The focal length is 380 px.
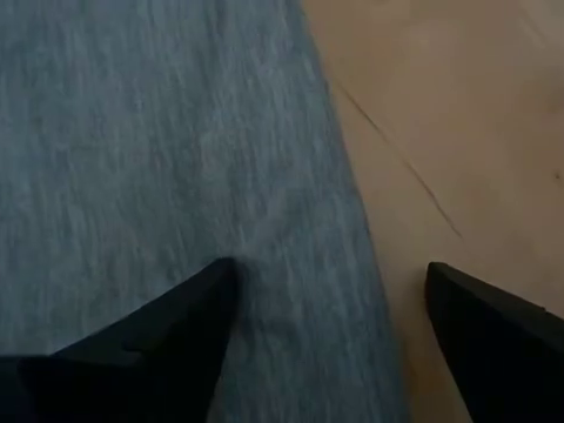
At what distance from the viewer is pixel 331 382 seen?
0.098 metres

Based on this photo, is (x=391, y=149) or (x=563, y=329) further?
(x=391, y=149)

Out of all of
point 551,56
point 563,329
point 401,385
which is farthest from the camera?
point 551,56

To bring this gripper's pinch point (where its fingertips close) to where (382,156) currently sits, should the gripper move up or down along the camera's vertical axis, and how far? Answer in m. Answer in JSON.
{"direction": "up", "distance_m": 0.037}

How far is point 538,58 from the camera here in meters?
0.119

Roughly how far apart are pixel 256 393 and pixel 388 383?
0.034 meters

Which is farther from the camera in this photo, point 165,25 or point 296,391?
point 165,25

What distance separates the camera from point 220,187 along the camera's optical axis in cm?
11.3

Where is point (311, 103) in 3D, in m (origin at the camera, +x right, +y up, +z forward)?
(0.009, 0.033, 0.119)

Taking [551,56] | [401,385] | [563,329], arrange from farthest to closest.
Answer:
[551,56]
[401,385]
[563,329]

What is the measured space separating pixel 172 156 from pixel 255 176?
0.085ft

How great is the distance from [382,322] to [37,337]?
0.094 metres

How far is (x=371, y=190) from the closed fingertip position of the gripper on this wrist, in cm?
2.8

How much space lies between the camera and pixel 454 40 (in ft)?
0.403

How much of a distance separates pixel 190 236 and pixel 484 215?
0.085 m

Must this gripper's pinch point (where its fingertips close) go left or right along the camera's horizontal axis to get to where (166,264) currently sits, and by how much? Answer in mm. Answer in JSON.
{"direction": "left", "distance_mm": 48}

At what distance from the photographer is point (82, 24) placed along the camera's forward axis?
0.419ft

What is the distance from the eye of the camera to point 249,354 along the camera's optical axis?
10.1cm

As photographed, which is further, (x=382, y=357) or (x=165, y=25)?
(x=165, y=25)

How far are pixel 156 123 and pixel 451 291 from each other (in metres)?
0.096

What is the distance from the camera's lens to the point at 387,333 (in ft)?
0.328

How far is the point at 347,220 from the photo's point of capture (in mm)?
109

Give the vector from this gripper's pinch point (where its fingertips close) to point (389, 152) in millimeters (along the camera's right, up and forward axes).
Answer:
(17, 38, 5)

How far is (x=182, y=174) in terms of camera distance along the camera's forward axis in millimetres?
114

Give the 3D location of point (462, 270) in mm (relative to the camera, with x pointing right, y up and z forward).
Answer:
(50, -16, 103)

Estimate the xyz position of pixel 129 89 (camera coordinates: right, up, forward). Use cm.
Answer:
(-4.8, 3.8, 12.1)

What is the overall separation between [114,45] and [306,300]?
0.101 meters
